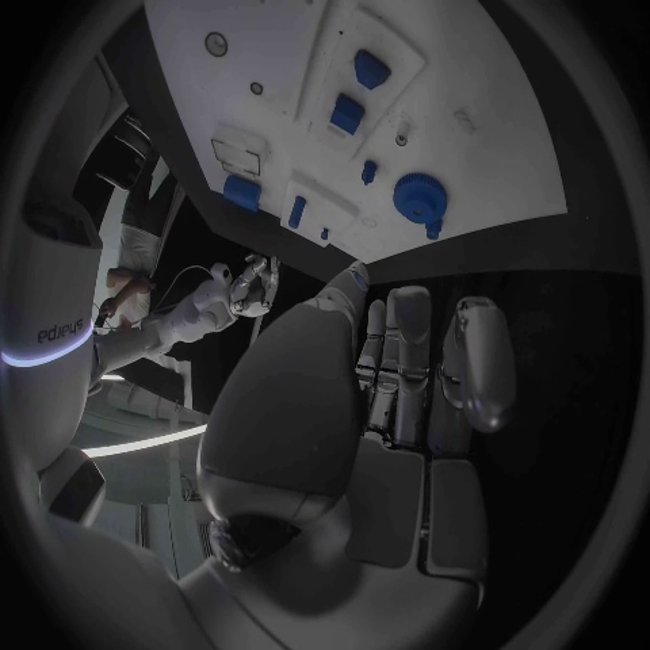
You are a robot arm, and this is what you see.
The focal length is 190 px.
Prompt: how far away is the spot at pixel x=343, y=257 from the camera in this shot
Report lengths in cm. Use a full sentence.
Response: The depth at the spot at pixel x=343, y=257 is 50.6 cm.

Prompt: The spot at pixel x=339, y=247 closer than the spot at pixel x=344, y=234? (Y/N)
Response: N

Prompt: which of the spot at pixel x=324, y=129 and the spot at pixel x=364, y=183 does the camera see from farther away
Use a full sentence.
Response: Comparing the spot at pixel x=364, y=183 and the spot at pixel x=324, y=129, the more distant object is the spot at pixel x=364, y=183.

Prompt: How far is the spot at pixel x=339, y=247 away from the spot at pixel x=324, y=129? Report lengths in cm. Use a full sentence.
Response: As the crow flies, the spot at pixel x=339, y=247 to the spot at pixel x=324, y=129 is 29.9 cm.

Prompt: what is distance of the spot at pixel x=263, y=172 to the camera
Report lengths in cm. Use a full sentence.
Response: In camera coordinates, the spot at pixel x=263, y=172 has a depth of 24.3 cm.

